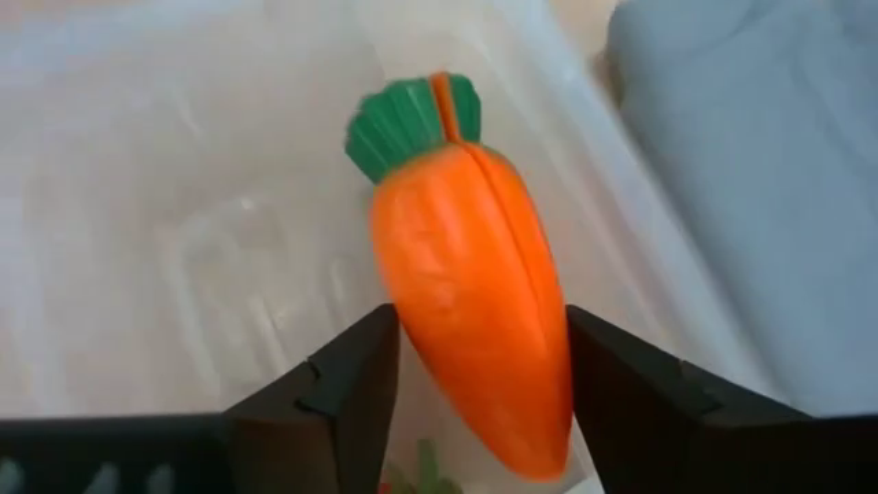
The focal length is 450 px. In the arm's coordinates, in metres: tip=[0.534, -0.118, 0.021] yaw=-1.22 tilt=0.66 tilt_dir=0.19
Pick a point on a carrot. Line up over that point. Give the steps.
Carrot: at (467, 309)
Spot straight below the gripper: (483, 328)
Gap right in the image ≈ -0.007 m
Gap up in the image ≈ 0.001 m
Image right, in the arm's axes = (cos(yaw), sin(yaw)) = (cos(-1.22), sin(-1.22)) = (0.344, -0.939)
Image up, in the arm's axes = (-sin(yaw), cos(yaw)) = (0.939, 0.344)
Move = gap right × image right + gap up × image up = -0.007 × (0.344, -0.939) + 0.001 × (0.939, 0.344) = (-0.001, 0.007) m
Goal = tip + move = (0.534, -0.118) + (-0.001, 0.007) = (0.533, -0.111) m
Length of the move = √((-0.001)² + 0.007²) = 0.007 m
Lined up before moving (within 0.02 m)? 0.007 < 0.02, so yes
